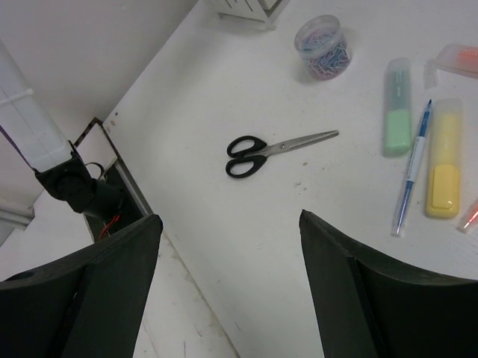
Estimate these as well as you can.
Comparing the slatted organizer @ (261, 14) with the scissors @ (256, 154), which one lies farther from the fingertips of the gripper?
the slatted organizer

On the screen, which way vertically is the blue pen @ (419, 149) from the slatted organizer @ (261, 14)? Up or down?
down

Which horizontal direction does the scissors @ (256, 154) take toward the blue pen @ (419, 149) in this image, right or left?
right

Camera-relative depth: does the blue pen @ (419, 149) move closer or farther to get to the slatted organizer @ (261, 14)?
farther

